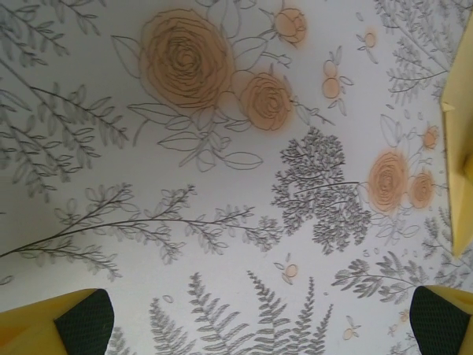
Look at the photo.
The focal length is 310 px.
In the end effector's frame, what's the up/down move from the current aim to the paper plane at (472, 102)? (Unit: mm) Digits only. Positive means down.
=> -28
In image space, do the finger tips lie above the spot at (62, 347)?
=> Yes.
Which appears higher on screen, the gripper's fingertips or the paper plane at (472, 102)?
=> The paper plane at (472, 102).
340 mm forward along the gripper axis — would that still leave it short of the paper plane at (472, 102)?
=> No.
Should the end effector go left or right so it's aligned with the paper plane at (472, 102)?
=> right
